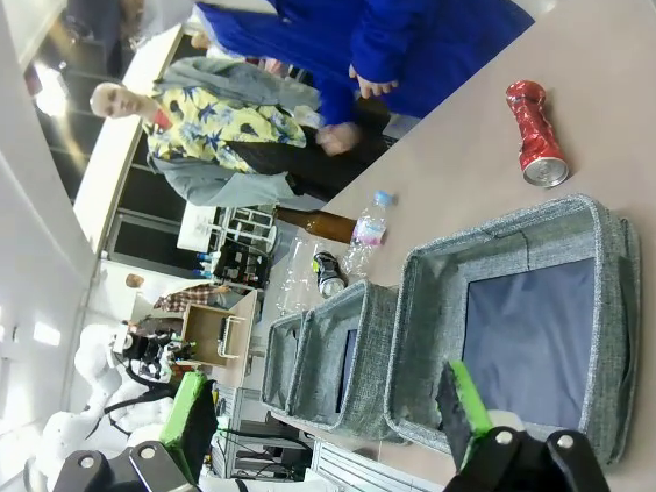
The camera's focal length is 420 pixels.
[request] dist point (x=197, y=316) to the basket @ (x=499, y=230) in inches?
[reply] 97.9
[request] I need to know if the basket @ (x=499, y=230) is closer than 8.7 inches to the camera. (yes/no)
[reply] No
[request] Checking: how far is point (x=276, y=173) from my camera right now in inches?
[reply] 60.1
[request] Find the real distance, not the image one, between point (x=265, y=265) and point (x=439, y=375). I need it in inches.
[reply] 191.1
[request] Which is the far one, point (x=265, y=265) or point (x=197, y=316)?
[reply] point (x=265, y=265)
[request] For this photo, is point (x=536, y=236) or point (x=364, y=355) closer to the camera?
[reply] point (x=536, y=236)
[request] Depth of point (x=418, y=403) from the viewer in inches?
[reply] 19.8
